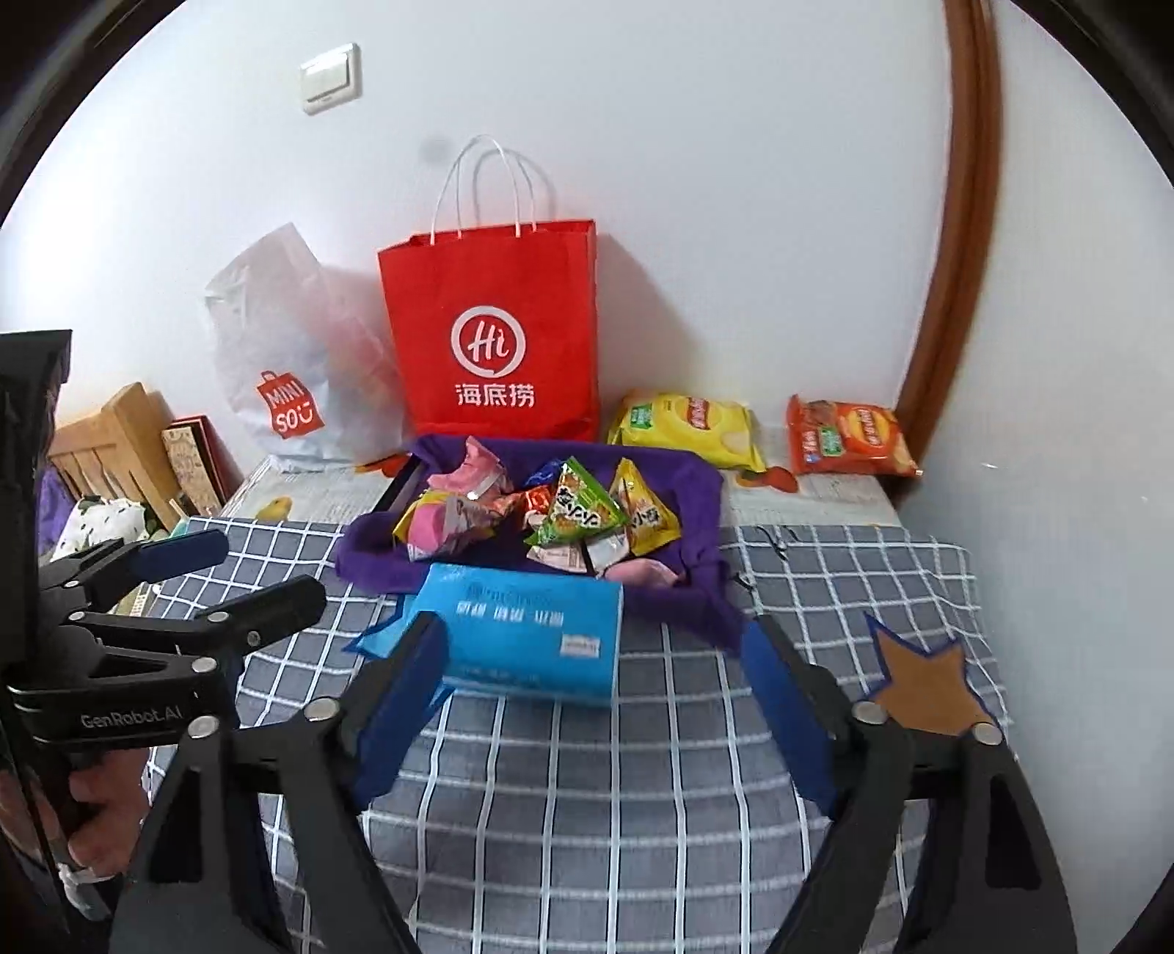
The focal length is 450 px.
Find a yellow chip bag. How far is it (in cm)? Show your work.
Location: (711, 428)
Opposite edges: (615, 418), (750, 438)
Size in the image = sqrt((750 - 615)**2 + (438 - 418)**2) = 136 px
Real size ~ 17.0 cm
Distance = focal length * real size / size in the image = 450 * 17.0 / 136 = 56.2 cm
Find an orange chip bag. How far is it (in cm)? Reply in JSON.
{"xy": [833, 439], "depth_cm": 52.9}
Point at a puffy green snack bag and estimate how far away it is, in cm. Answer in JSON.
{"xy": [580, 508], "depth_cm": 38.3}
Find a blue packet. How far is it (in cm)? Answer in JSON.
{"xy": [523, 634], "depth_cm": 29.5}
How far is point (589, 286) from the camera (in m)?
0.406
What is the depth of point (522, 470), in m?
0.523
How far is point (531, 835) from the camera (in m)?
0.227
